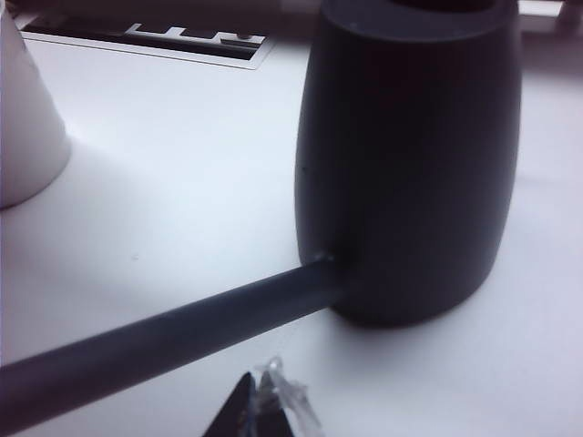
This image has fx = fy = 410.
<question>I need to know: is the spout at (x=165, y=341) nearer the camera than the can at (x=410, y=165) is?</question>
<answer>yes</answer>
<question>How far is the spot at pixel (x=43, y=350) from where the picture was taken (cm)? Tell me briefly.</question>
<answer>Seen from the camera, the spot at pixel (x=43, y=350) lies at a depth of 28.5cm.</answer>
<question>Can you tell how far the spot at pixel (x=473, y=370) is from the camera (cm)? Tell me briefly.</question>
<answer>Measured from the camera, the spot at pixel (x=473, y=370) is 24.1cm away.</answer>
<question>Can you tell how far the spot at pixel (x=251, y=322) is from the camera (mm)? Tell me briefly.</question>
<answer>The range from the camera to the spot at pixel (x=251, y=322) is 178mm.</answer>
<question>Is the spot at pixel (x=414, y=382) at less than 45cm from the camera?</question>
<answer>yes</answer>
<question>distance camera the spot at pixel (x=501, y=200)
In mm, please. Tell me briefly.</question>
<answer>Seen from the camera, the spot at pixel (x=501, y=200) lies at a depth of 222mm.</answer>
